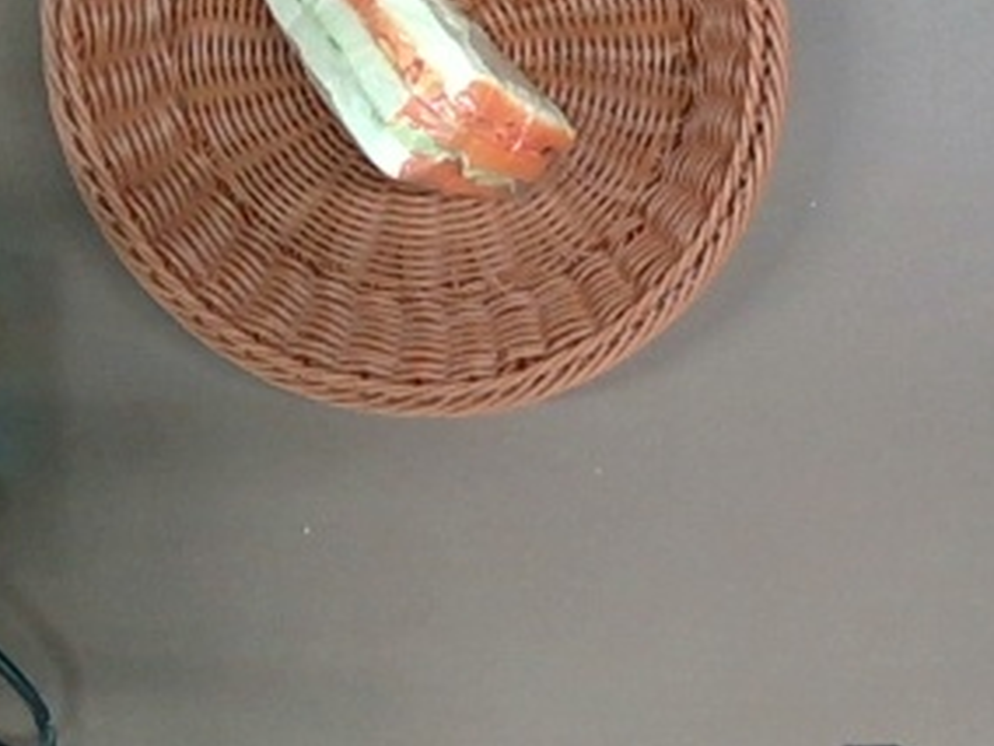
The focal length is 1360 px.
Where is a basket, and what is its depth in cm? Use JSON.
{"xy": [183, 208], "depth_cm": 57.0}
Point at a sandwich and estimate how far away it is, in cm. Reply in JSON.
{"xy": [400, 50], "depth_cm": 47.5}
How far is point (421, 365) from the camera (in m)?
0.58
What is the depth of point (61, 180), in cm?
59.8
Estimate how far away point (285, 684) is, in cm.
65.9
